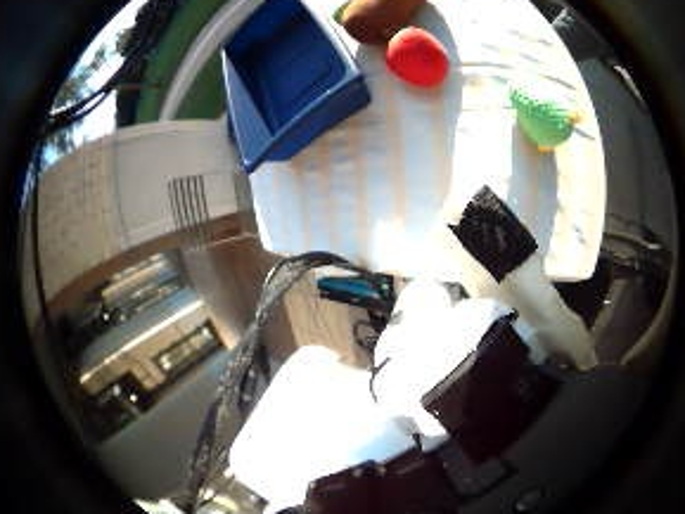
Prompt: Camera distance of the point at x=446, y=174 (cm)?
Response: Estimated at 20.7 centimetres.

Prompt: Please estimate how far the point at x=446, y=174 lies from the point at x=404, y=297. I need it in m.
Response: Approximately 0.205 metres.

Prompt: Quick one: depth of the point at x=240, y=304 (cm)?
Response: I'd say 300.5 centimetres.

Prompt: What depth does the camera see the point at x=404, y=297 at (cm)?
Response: Around 29.5 centimetres.

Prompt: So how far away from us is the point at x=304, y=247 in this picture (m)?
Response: Close to 0.396 metres.

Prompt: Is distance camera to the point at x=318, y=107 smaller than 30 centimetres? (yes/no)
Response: yes

